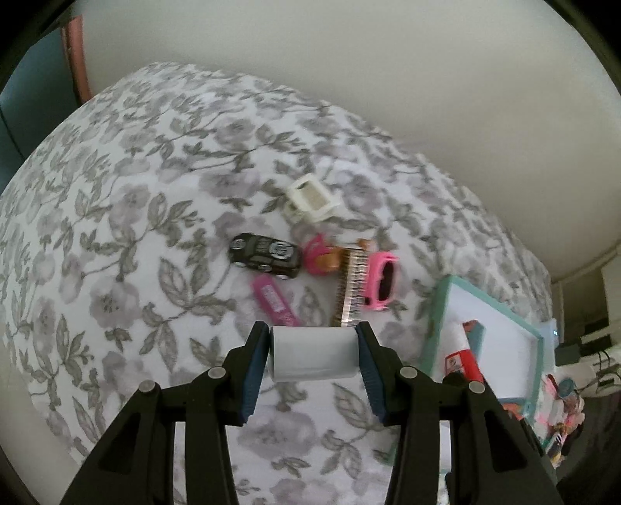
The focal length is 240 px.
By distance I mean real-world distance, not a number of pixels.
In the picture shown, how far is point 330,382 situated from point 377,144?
1.212ft

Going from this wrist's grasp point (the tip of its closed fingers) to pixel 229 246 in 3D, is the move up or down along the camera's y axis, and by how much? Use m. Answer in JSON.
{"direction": "up", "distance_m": 0.056}

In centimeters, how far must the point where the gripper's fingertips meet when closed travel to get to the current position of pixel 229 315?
11.1

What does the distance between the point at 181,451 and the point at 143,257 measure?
20.1 cm

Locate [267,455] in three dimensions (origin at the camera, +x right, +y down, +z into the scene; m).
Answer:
(-0.039, 0.174, 0.168)

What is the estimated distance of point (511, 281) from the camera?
1.063ft

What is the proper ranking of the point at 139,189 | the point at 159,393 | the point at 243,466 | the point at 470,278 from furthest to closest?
1. the point at 470,278
2. the point at 139,189
3. the point at 243,466
4. the point at 159,393

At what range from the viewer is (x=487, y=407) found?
0.049 metres

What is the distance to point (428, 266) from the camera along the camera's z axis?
0.284 meters

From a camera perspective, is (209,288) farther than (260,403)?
Yes

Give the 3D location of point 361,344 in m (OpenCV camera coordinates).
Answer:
(0.024, 0.035, 0.103)

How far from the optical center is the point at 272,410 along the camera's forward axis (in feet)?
0.615

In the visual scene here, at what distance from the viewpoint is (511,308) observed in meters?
0.292

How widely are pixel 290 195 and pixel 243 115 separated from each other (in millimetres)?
204

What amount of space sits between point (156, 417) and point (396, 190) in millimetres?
361

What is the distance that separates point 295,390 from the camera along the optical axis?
0.654 feet

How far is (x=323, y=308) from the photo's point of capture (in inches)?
9.28

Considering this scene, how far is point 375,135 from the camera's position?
1.220 ft

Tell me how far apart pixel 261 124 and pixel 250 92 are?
12.2 centimetres

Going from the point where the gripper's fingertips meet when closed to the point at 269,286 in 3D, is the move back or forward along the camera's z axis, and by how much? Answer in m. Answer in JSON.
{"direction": "forward", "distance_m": 0.088}

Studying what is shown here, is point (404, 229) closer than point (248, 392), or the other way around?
point (248, 392)

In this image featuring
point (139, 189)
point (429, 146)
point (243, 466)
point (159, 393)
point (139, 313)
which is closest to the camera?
point (159, 393)

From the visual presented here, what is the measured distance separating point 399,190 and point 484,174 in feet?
0.817

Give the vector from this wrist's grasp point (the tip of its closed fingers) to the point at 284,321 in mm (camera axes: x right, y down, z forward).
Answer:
(-22, 14, 81)

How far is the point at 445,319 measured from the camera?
0.840ft

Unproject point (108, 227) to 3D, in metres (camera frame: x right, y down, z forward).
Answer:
(-0.242, -0.048, 0.210)

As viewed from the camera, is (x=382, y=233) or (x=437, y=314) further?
(x=382, y=233)
